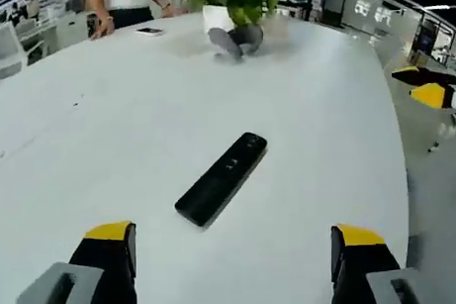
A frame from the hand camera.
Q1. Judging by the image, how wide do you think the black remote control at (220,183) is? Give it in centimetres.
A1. Around 4.1 cm across.

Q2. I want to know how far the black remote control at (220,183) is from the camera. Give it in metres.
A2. Its depth is about 0.228 m.

